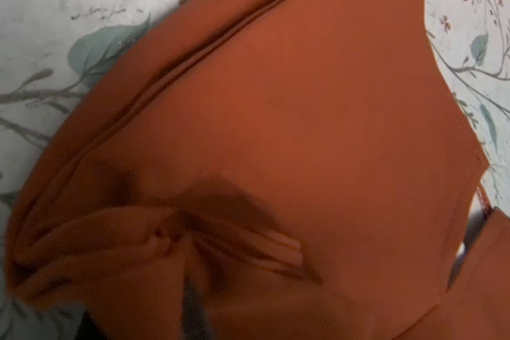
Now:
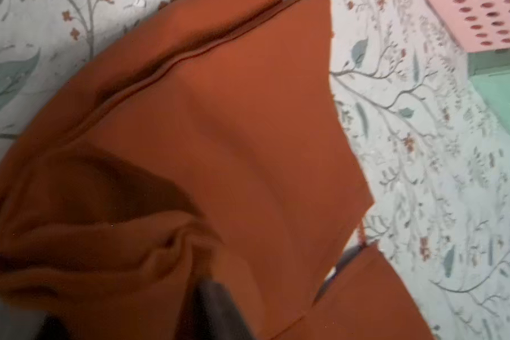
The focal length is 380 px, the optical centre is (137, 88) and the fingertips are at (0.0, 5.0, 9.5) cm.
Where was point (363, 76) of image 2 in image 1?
[485, 75]
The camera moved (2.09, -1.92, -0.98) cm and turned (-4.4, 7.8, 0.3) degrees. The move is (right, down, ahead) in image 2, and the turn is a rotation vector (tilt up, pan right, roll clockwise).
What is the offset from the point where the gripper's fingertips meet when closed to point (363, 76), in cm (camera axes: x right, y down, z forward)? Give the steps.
In image 1: (485, 75)
Lens distortion: small
With the camera's turn undone = (485, 75) rotated by (4.4, -7.8, -0.3) degrees = (401, 47)
Disparity in x = 401 - 363 = 38 px
Pixels from centre = 401 - 137 = 264 px
Depth = (focal length * move right - pixels from centre * move ahead) / disparity = (380 * 2.09 - 264 * (-0.98)) / 38 = (794.2 - (-258.72)) / 38 = 1052.92 / 38 = 27.7 cm
Right of the camera = (x - centre x) * depth / focal length = (363 - 137) * 27.7 / 380 = 16.5 cm
Down from the camera = (y - centre y) * depth / focal length = (76 - 88) * 27.7 / 380 = -0.9 cm
Offset = (right, down, depth) - fingertips = (16.5, -0.9, 27.7) - (0.0, 5.0, 9.5) = (16.5, -5.9, 18.2) cm
Would the fingertips close on that exact spot? no
